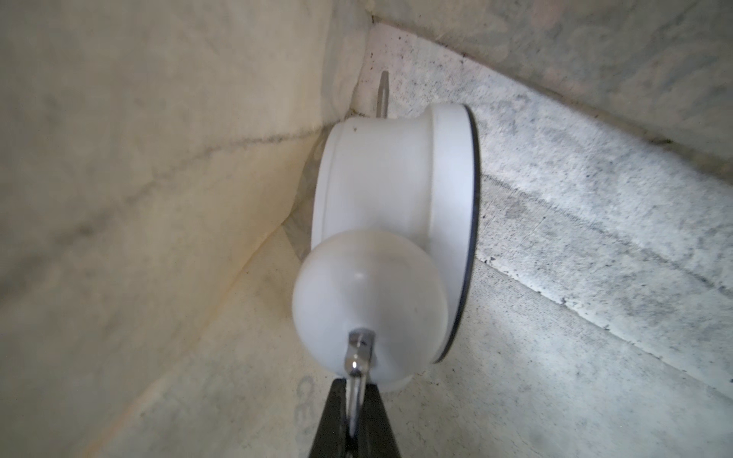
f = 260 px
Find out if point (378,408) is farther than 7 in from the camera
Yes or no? No.
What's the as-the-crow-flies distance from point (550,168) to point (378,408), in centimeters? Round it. 25 cm.
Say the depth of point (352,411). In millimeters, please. 74 mm.
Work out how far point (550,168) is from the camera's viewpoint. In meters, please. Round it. 0.23 m.
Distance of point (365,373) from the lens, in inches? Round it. 3 in.
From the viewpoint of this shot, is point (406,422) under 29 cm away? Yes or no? Yes.
